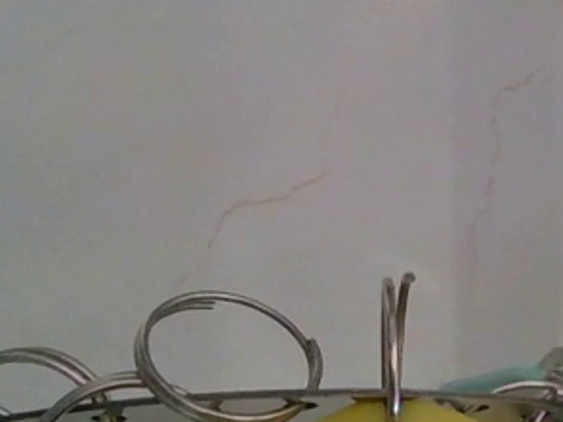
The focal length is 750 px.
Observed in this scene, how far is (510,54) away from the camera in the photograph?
1.889 ft

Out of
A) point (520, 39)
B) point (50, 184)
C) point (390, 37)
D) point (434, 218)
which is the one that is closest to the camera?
point (50, 184)

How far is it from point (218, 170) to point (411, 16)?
22.0cm

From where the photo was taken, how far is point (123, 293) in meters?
0.386

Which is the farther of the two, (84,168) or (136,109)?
(136,109)

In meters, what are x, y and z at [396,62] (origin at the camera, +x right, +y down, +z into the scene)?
(0.082, -0.107, 0.529)

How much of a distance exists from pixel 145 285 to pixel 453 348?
0.174 meters

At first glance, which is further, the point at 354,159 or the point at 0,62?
the point at 354,159

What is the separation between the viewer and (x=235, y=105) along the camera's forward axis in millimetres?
464

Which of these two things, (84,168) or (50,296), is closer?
(50,296)

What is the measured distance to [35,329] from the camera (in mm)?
365

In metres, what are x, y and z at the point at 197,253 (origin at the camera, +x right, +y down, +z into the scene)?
(-0.043, 0.022, 0.409)

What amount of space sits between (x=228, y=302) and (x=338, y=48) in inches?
8.26

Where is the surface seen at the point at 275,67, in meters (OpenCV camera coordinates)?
(-0.003, -0.094, 0.490)

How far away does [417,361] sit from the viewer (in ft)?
1.363

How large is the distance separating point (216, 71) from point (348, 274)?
152mm

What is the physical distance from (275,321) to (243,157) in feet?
0.338

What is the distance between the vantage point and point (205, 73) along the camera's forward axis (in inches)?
18.48

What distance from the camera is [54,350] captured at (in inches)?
14.23

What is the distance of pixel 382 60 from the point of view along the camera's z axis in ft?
1.722

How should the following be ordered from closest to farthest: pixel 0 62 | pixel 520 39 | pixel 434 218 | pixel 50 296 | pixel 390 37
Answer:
pixel 50 296
pixel 0 62
pixel 434 218
pixel 390 37
pixel 520 39

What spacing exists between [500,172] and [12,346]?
32.1 centimetres

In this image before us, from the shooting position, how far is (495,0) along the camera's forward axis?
1.985ft
